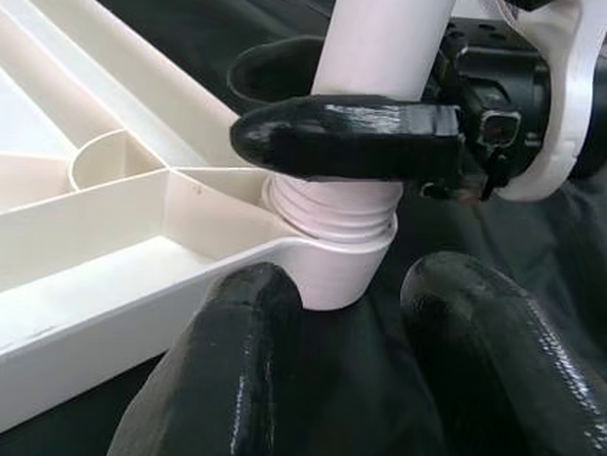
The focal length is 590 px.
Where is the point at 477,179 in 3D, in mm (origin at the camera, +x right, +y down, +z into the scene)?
(57, -16, 191)

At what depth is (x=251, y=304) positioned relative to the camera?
0.08m

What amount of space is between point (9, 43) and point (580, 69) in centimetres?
27.3

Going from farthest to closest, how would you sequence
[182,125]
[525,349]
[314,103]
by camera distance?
[182,125], [314,103], [525,349]

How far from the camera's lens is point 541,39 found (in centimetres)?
18.7

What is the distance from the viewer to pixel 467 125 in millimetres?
184

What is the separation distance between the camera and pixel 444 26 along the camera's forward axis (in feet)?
0.62

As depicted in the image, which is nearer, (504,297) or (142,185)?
(504,297)

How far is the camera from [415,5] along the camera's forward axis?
17.8 centimetres

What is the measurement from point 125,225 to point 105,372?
0.204ft

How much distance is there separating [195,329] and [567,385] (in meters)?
0.04

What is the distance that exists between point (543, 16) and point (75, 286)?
182 mm

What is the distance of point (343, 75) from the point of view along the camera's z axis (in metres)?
0.19

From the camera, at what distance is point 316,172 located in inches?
6.99

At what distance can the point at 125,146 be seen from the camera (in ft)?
0.80

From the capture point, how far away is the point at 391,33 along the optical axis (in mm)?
180

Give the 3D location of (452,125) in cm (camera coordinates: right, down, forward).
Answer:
(4.5, -3.1, 17.8)

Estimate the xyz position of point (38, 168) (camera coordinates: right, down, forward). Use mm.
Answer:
(-103, -23, 223)

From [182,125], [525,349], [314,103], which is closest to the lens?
[525,349]

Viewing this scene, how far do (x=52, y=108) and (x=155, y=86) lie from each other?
52 mm

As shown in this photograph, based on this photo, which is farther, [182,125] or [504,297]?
[182,125]

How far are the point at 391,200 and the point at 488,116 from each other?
5.2 cm

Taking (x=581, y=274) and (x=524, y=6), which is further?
(x=581, y=274)
